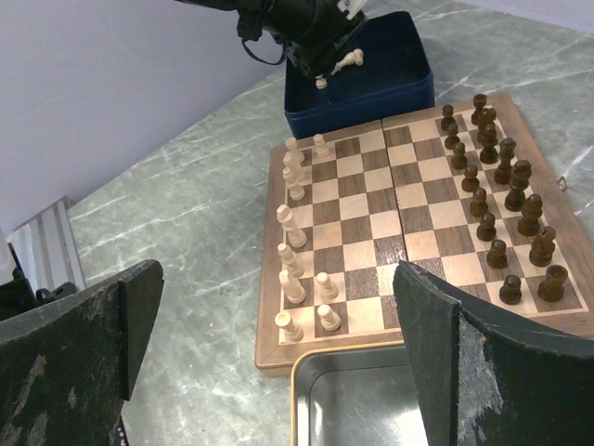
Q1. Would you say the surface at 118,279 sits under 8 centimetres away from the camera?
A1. no

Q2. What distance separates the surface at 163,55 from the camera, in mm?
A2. 608

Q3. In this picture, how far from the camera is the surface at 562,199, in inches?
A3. 14.0

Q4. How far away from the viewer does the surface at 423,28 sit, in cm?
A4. 63.3

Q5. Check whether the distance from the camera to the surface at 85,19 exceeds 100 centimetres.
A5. no

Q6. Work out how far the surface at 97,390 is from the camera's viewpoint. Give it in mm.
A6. 102

